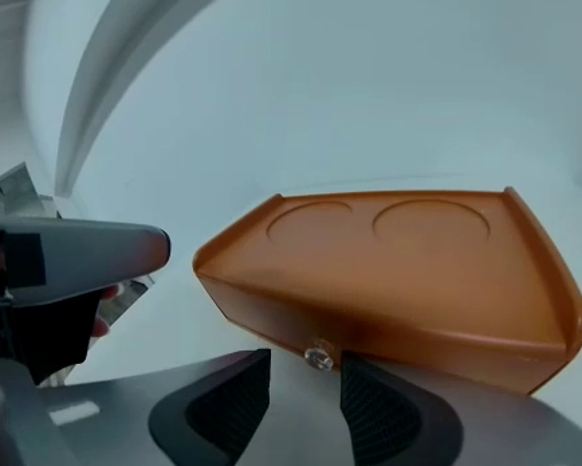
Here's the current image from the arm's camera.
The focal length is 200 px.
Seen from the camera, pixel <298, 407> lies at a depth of 11.3 cm.
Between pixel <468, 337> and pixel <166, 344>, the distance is 27.2 cm.
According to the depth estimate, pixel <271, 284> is 13.1 cm from the camera.
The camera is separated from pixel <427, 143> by 35.1 cm.
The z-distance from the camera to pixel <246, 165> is 57.6 cm.
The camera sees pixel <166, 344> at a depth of 19.5 cm.
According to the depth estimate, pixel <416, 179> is 39.0 cm from the camera.
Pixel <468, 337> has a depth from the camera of 6.4 cm.
